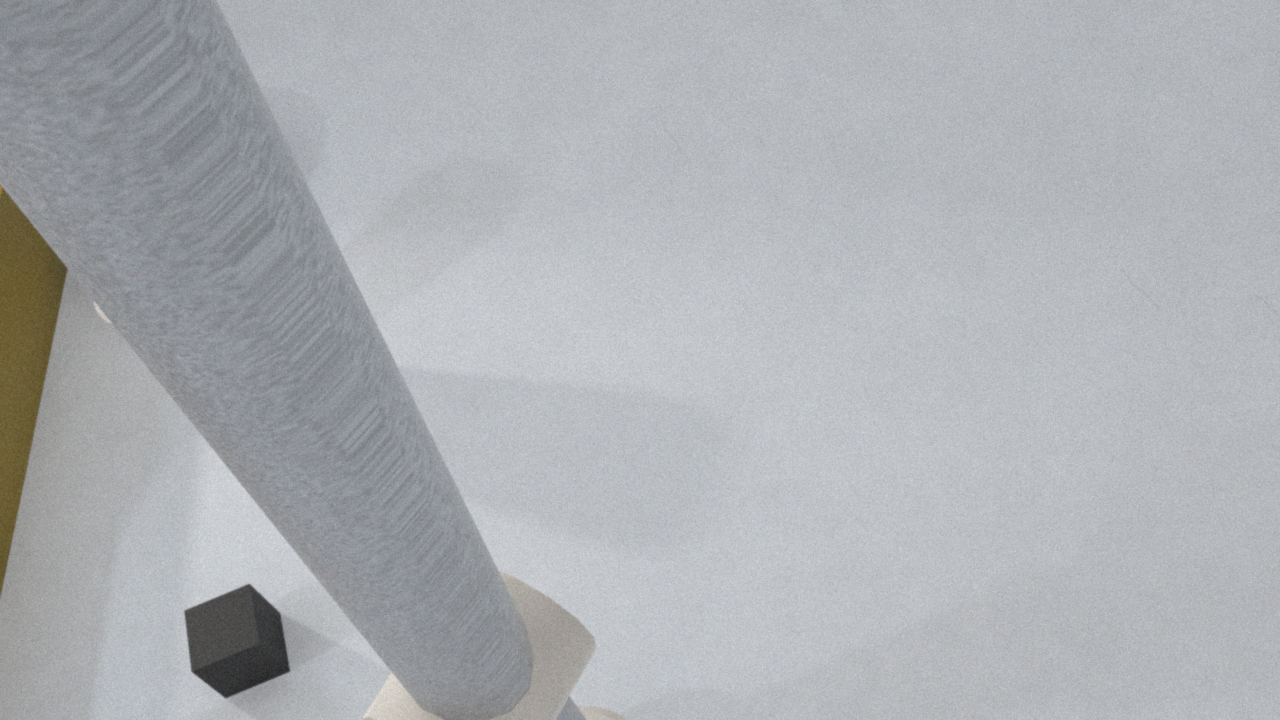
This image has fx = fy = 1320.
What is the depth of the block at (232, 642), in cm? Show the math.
Physical size ≈ 4.9 cm
Edges: (190, 660), (281, 622)
Apparent size = √((281 - 190)² + (660 - 622)²) = 99 px
Distance = focal length × physical size / apparent size = 1320 × 4.9 / 99 = 65.3 cm
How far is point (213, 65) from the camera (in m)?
0.21
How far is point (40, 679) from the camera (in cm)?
70.9
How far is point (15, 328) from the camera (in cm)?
82.1
